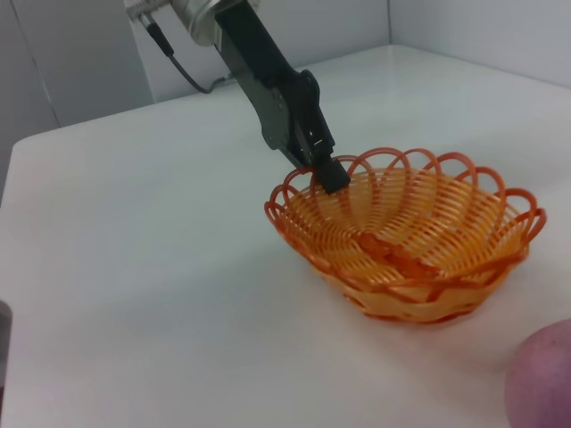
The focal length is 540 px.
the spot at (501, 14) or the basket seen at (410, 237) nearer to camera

the basket seen at (410, 237)

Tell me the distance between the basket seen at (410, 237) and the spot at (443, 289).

about 9.6 centimetres

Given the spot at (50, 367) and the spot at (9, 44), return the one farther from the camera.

the spot at (9, 44)

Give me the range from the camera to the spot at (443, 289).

about 25.9 centimetres

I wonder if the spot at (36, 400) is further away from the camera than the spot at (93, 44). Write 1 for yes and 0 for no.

0

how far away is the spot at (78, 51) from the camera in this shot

about 98.8 centimetres

